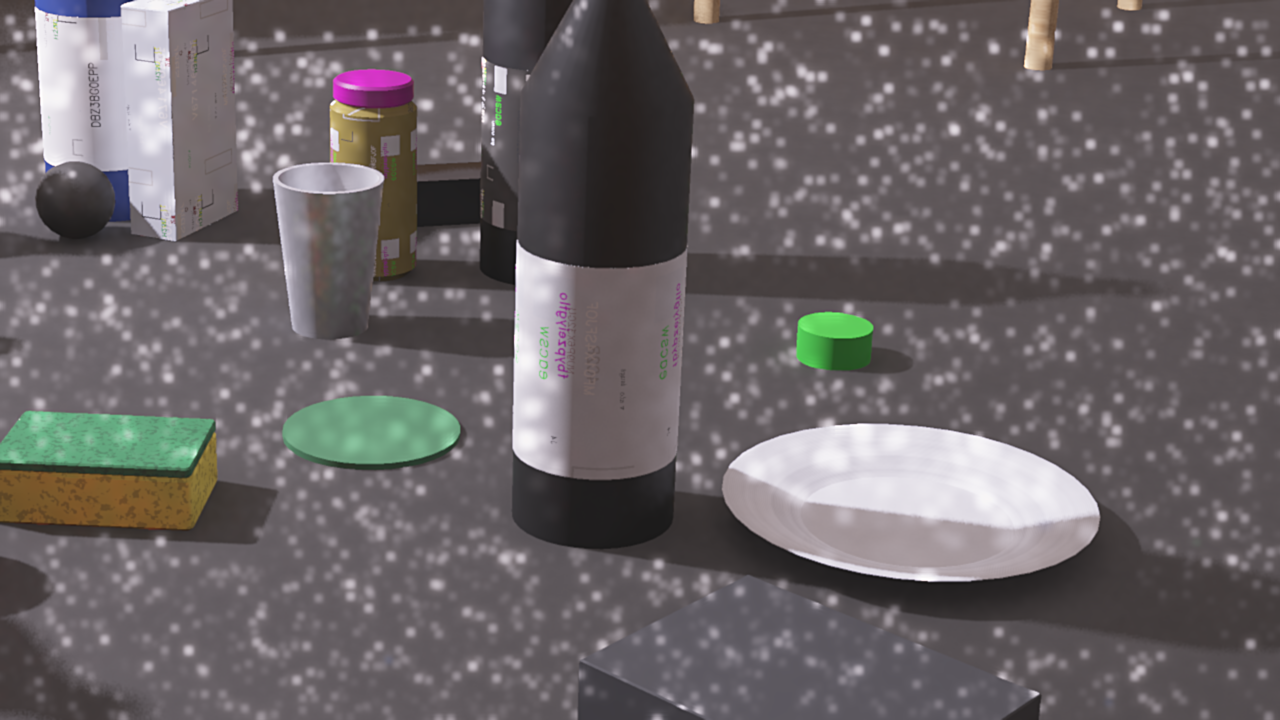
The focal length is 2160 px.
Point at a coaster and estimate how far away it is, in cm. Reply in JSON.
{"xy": [371, 433], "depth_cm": 125.8}
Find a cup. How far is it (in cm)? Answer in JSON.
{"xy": [329, 245], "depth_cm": 138.3}
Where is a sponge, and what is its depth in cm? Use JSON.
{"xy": [107, 470], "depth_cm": 112.3}
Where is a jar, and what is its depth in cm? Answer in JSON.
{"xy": [386, 148], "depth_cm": 148.6}
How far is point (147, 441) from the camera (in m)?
1.153
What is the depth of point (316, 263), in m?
1.389
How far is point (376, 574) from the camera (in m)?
1.098
